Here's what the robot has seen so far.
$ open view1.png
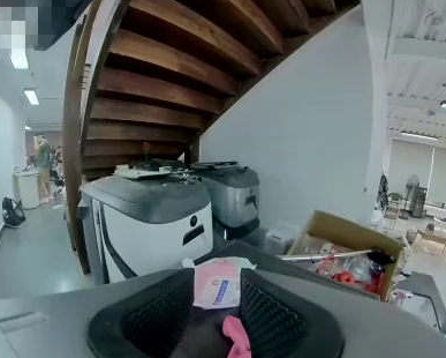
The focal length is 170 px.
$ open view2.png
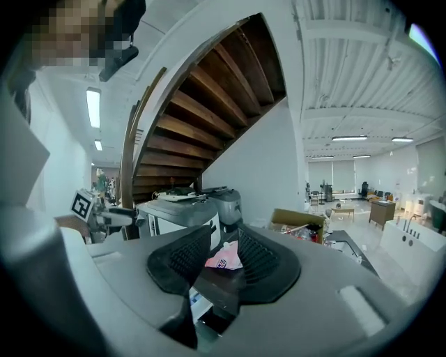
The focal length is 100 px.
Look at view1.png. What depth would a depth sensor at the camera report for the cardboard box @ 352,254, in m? approx. 0.77 m
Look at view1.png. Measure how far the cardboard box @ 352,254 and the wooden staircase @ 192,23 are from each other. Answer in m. approx. 1.57 m
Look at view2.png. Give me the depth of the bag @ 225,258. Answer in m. approx. 0.35 m
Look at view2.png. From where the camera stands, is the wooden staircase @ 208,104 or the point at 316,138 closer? the wooden staircase @ 208,104
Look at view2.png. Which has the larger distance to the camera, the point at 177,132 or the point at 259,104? the point at 259,104
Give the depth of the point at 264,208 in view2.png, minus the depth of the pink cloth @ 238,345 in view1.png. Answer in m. 1.23 m
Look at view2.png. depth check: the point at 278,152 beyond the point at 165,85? yes
